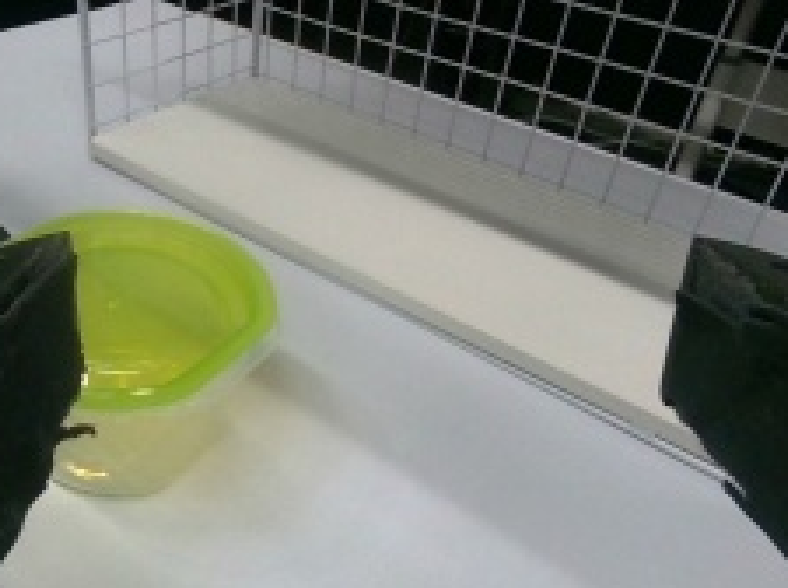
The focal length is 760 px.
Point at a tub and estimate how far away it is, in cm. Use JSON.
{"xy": [159, 313], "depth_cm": 30.6}
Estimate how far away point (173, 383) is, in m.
0.230
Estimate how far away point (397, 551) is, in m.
0.256
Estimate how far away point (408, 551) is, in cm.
25.6
